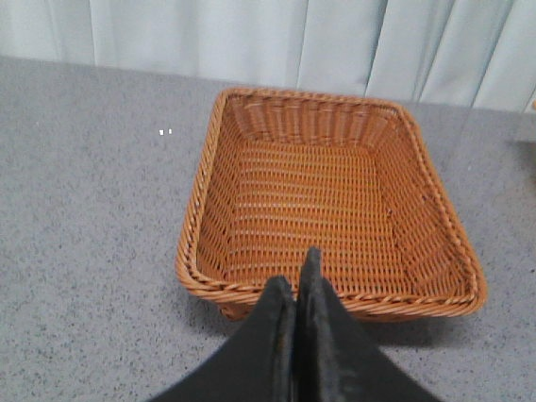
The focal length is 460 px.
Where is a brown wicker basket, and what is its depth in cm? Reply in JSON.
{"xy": [303, 170], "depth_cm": 55.5}
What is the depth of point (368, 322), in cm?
40.4
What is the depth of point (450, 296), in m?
0.383
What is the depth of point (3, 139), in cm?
54.7
